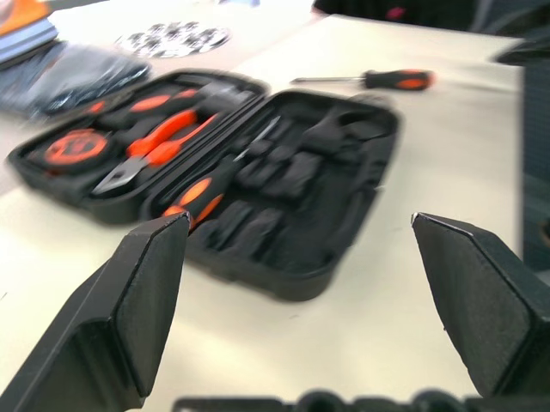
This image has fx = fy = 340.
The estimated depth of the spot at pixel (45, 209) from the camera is 0.254 meters.
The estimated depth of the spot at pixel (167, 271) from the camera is 0.083 meters.
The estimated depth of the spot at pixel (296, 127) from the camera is 0.332 meters.
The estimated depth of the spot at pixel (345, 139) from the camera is 0.312 meters.
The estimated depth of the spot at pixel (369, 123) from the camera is 0.338 meters.
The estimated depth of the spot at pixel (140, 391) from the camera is 0.068 meters.
